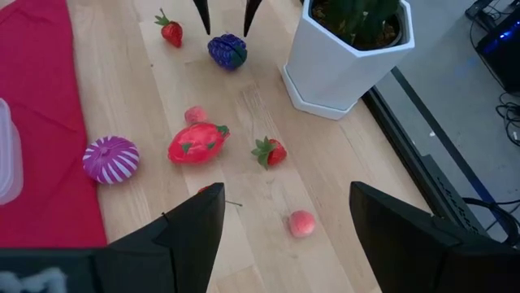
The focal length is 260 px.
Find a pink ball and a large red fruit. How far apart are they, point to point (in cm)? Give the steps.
Pink ball: at (302, 223), depth ≈ 30.3 cm
Large red fruit: at (197, 142), depth ≈ 30.0 cm
Offset across the image ≈ 15.2 cm
Depth offset = 30.3 − 30.0 = 0.3 cm
Distance = √(offset across the image² + depth offset²) = √(15.2² + 0.3²) = 15.2 cm
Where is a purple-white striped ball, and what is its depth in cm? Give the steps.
Location: (110, 158)
Edge pixels: (110, 136), (110, 183)
Size in the image = 183 − 136 = 47 px
True size ≈ 5.2 cm
Distance = focal length × true size ÷ size in the image = 260 × 5.2 ÷ 47 = 28.8 cm
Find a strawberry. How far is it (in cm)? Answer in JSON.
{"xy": [172, 29], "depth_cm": 38.8}
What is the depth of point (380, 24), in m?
0.289
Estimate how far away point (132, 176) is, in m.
0.313
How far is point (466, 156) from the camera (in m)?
1.498
